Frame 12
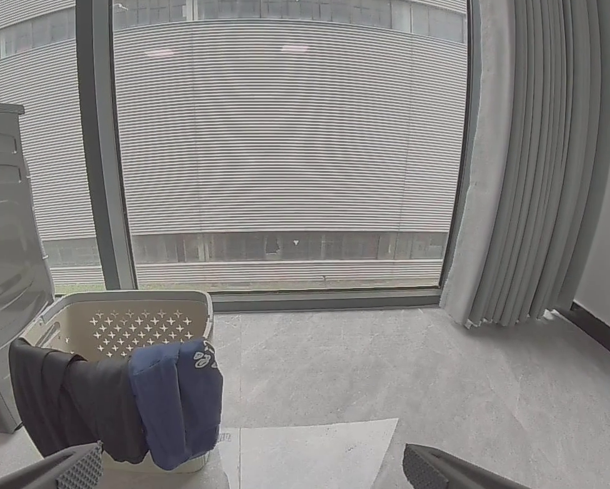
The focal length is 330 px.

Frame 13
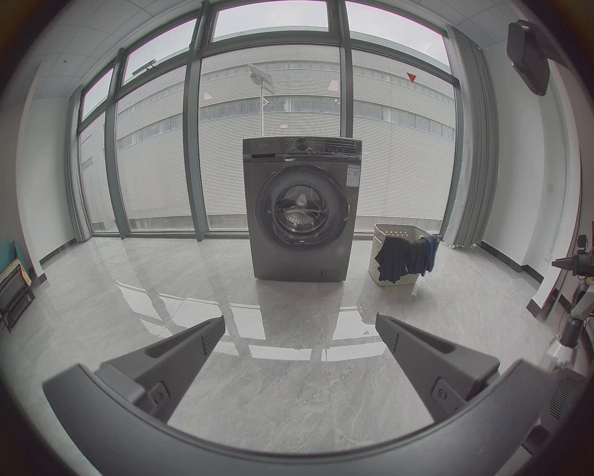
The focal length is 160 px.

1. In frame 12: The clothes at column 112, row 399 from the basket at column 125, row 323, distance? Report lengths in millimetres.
roughly 296 mm
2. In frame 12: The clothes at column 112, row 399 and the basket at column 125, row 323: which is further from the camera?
The basket.
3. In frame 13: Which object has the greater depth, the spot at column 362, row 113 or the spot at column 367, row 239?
I'd go with the spot at column 367, row 239.
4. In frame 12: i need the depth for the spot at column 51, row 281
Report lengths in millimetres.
Roughly 822 mm.
